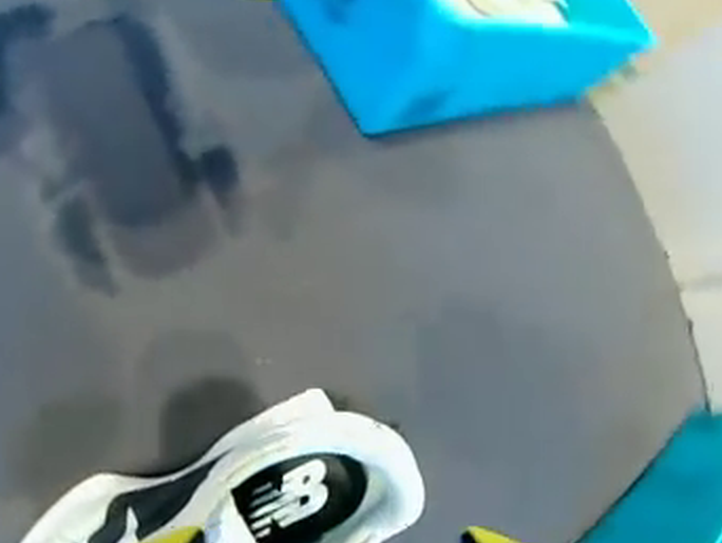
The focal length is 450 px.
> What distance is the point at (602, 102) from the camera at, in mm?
Roughly 1458 mm
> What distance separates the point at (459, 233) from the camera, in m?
Roughly 0.36 m
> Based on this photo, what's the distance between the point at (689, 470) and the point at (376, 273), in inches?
Roughly 15 in
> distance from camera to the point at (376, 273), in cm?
Roughly 32 cm
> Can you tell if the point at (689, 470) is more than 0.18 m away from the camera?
Yes
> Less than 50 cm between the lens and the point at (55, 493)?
Yes
